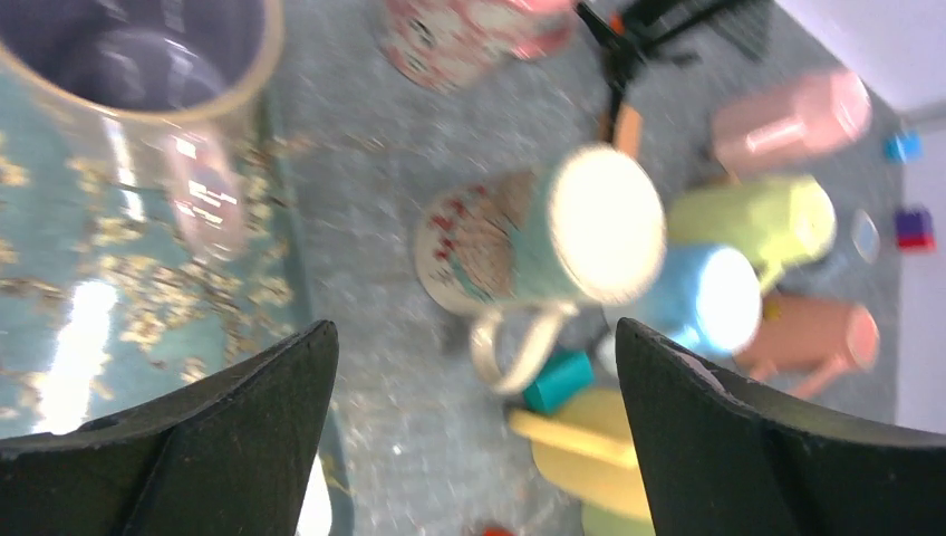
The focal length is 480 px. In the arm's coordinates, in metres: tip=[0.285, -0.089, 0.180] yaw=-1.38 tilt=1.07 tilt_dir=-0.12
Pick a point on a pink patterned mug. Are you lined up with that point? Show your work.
Pink patterned mug: pixel (451, 38)
Going straight down, the gripper lands at: (340, 326)
Error right in the picture ~ 0.042 m
Error up in the picture ~ 0.164 m
Picture right, in the arm's axes = (cos(yaw), sin(yaw)) = (cos(-1.38), sin(-1.38)) = (0.190, -0.982)
Picture up, in the arm's axes = (-sin(yaw), cos(yaw)) = (0.982, 0.190)
Move = error right * picture right + error up * picture up = 0.042 * (0.190, -0.982) + 0.164 * (0.982, 0.190) = (0.169, -0.010) m
New position = tip + move = (0.285, -0.089) + (0.169, -0.010) = (0.454, -0.099) m
Distance to move = sqrt(0.169**2 + (-0.010)**2) = 0.169 m
Lined up (within 0.02 m)? 0.169 >= 0.02, so no
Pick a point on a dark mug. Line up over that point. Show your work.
Dark mug: pixel (143, 72)
Going straight down, the gripper lands at: (340, 326)
Error right in the picture ~ -0.108 m
Error up in the picture ~ 0.132 m
Picture right, in the arm's axes = (cos(yaw), sin(yaw)) = (cos(-1.38), sin(-1.38)) = (0.190, -0.982)
Picture up, in the arm's axes = (-sin(yaw), cos(yaw)) = (0.982, 0.190)
Move = error right * picture right + error up * picture up = -0.108 * (0.190, -0.982) + 0.132 * (0.982, 0.190) = (0.109, 0.131) m
New position = tip + move = (0.285, -0.089) + (0.109, 0.131) = (0.394, 0.042) m
Distance to move = sqrt(0.109**2 + 0.131**2) = 0.170 m
Already lined up (within 0.02 m)? 0.170 >= 0.02, so no
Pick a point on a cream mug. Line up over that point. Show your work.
Cream mug: pixel (543, 240)
Going straight down, the gripper lands at: (340, 326)
Error right in the picture ~ 0.055 m
Error up in the picture ~ 0.038 m
Picture right, in the arm's axes = (cos(yaw), sin(yaw)) = (cos(-1.38), sin(-1.38)) = (0.190, -0.982)
Picture up, in the arm's axes = (-sin(yaw), cos(yaw)) = (0.982, 0.190)
Move = error right * picture right + error up * picture up = 0.055 * (0.190, -0.982) + 0.038 * (0.982, 0.190) = (0.048, -0.047) m
New position = tip + move = (0.285, -0.089) + (0.048, -0.047) = (0.333, -0.136) m
Distance to move = sqrt(0.048**2 + (-0.047)**2) = 0.067 m
Already lined up (within 0.02 m)? 0.067 >= 0.02, so no
